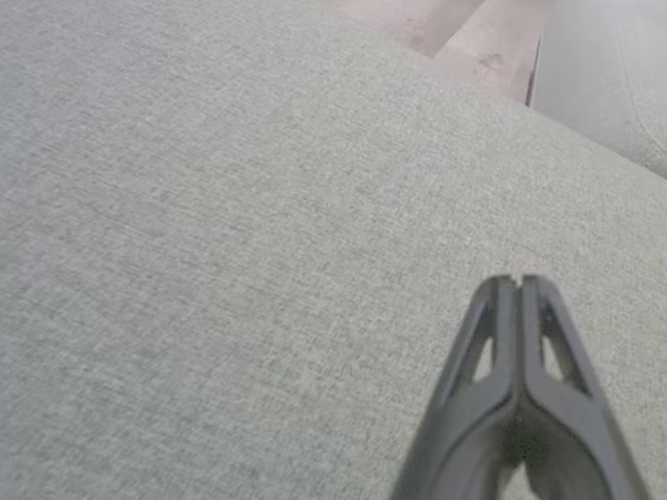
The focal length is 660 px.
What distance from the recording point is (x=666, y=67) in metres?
0.74

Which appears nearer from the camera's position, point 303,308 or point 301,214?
point 303,308

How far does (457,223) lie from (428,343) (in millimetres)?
71

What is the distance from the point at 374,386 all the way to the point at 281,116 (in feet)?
0.46

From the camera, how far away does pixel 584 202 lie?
0.32 metres

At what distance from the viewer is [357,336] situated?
0.21 metres

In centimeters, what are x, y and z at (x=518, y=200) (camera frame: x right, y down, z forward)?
(8.5, -2.3, 30.0)

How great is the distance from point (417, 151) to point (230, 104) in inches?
3.24

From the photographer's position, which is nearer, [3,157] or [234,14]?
[3,157]

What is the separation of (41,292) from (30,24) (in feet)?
0.50

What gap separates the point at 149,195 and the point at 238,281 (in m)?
0.04

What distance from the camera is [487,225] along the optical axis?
0.28 metres

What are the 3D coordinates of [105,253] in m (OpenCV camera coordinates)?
(-0.063, 0.001, 0.212)

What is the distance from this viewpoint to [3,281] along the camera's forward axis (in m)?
0.20

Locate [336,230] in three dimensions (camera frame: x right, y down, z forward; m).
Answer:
(0.002, -0.007, 0.245)

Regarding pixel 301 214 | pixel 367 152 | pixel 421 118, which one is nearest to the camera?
pixel 301 214

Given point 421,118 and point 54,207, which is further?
point 421,118

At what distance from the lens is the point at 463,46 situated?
5.066 ft

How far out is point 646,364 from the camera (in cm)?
23.5

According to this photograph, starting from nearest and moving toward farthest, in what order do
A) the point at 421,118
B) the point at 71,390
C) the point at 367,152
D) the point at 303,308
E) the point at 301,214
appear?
the point at 71,390, the point at 303,308, the point at 301,214, the point at 367,152, the point at 421,118

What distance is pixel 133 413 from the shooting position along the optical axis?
177mm

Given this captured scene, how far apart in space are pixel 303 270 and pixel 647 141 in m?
0.50

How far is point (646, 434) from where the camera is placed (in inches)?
8.22
